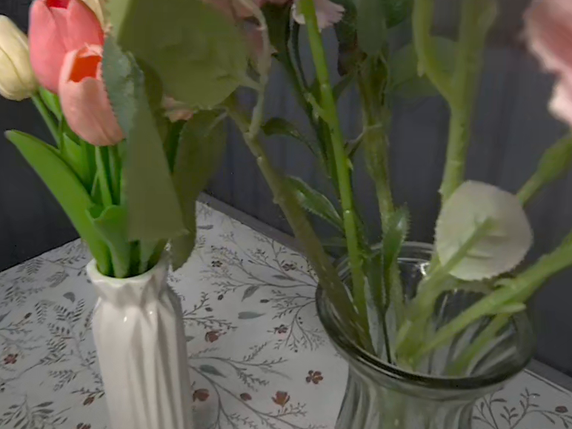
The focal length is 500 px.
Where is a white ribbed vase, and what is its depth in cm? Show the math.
Pixel: (138, 330)
Edge pixels: (102, 380), (188, 369)
Size in pixels = sqrt((188 - 102)^2 + (380 - 369)^2) = 87 px
Real size: about 5.6 cm
Depth = focal length * real size / size in pixels = 500 * 5.6 / 87 = 32.2 cm
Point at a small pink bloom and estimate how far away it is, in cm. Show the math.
Pixel: (64, 25)
Edge pixels: (31, 64), (84, 3)
Size in pixels = sqrt((84 - 31)^2 + (64 - 3)^2) = 81 px
Real size: about 3.6 cm
Depth = focal length * real size / size in pixels = 500 * 3.6 / 81 = 22.2 cm
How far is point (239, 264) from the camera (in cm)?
63.9
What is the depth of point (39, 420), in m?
0.44
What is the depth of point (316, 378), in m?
0.48
